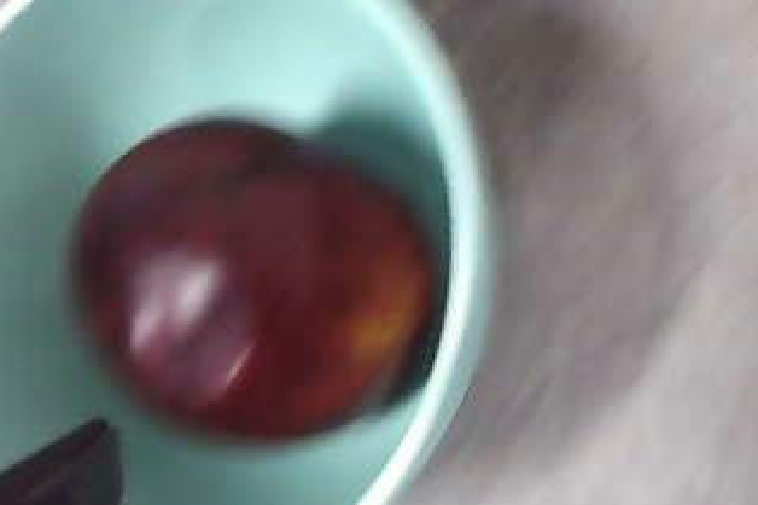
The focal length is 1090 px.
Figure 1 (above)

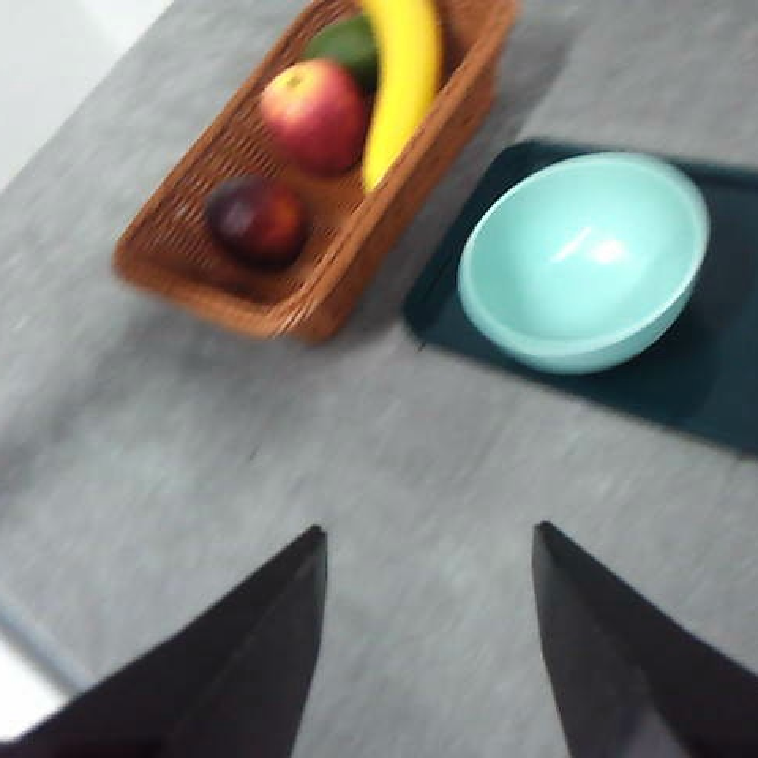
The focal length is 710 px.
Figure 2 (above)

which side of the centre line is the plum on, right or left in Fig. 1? left
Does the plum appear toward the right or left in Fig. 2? left
